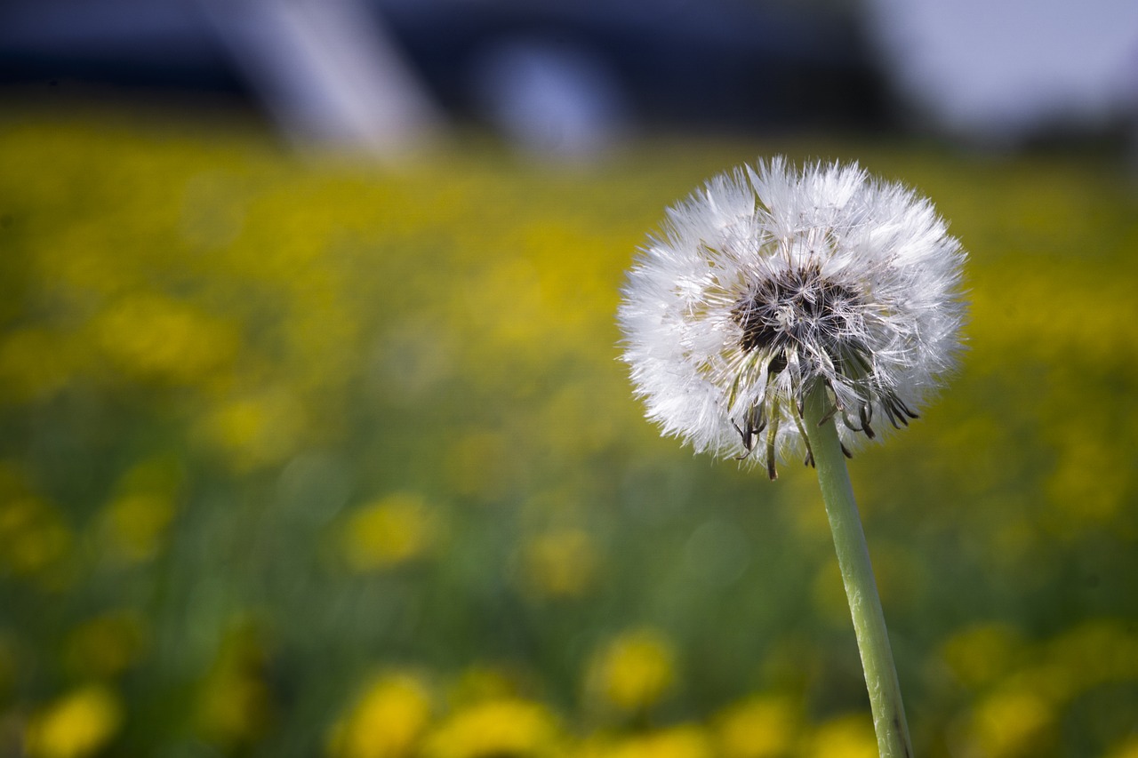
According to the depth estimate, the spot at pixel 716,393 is 16.5 cm from the camera.
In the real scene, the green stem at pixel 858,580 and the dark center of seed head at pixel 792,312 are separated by 4.8 cm, point to point.
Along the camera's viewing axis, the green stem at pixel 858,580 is 12.5 cm out.
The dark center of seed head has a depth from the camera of 16.1 cm.
